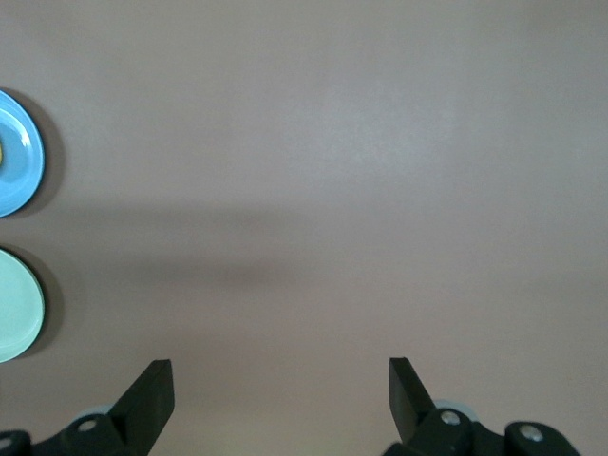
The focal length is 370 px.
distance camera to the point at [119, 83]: 21.1 inches.
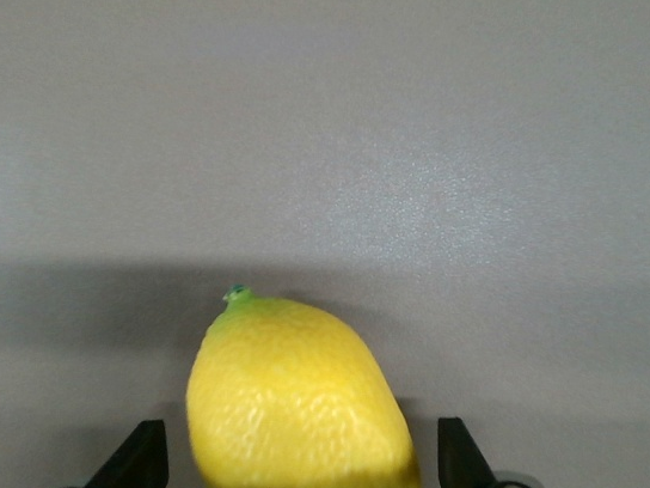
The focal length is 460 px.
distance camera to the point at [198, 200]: 6.4 inches.
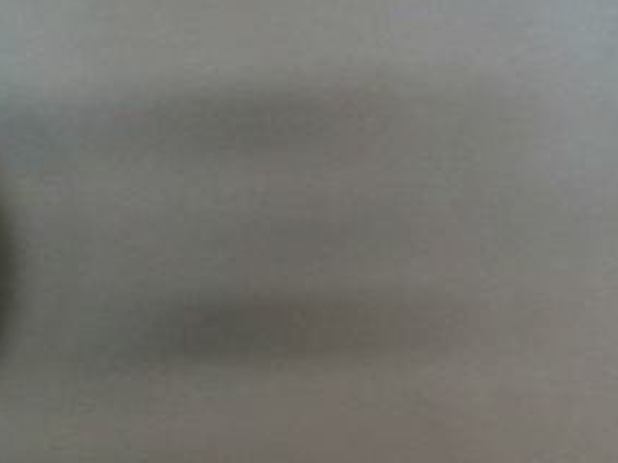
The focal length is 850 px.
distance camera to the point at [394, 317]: 15.6 inches.
